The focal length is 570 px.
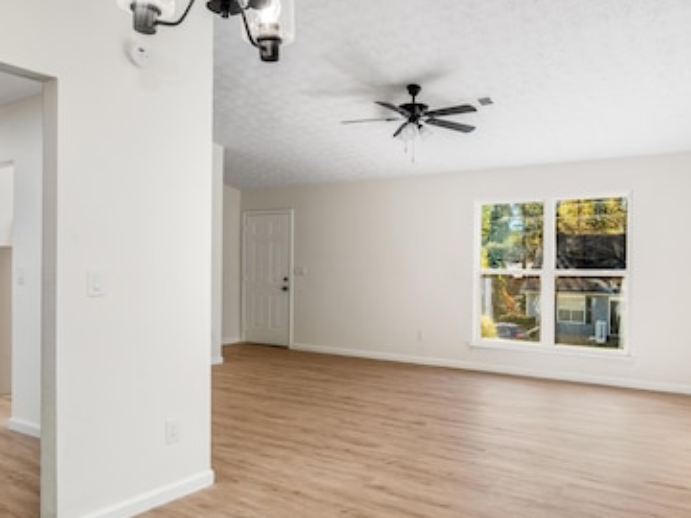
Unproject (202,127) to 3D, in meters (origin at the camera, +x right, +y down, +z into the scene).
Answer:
(-0.75, -0.69, 3.12)

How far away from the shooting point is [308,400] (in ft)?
17.3

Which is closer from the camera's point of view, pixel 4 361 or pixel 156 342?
pixel 156 342

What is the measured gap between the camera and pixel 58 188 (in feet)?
8.13

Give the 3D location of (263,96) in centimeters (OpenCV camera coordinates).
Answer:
(-79, -158, 576)

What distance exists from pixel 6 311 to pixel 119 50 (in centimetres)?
359

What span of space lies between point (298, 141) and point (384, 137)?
105 cm

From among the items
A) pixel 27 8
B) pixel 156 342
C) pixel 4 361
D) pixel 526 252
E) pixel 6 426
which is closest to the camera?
pixel 27 8

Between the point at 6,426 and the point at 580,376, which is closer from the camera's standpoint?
the point at 6,426

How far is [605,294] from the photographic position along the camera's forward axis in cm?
612

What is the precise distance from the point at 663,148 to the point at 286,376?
179 inches

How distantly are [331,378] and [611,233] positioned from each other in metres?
3.42

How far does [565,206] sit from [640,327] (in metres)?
1.54

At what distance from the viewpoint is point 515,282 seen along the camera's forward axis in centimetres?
677

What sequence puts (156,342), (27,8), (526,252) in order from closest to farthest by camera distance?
(27,8)
(156,342)
(526,252)

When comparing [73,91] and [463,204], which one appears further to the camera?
[463,204]

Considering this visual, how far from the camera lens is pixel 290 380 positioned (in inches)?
243

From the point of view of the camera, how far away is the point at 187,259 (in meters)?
3.02

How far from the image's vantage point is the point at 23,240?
4.22 meters

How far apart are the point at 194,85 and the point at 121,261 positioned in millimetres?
1012

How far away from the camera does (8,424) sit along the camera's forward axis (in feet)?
14.2

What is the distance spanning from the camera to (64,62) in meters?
2.52

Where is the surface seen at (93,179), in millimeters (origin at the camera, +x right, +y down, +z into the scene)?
(-1116, -346, 2604)
